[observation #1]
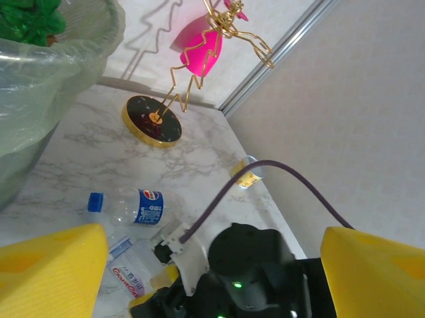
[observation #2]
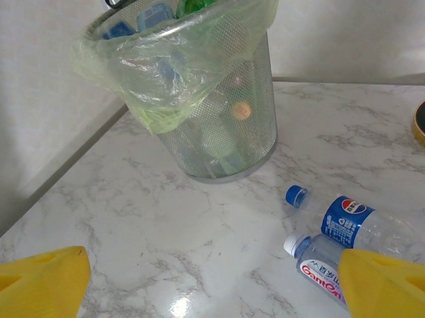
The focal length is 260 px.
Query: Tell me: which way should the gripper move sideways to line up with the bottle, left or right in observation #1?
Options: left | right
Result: left
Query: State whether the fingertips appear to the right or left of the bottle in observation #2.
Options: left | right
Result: left
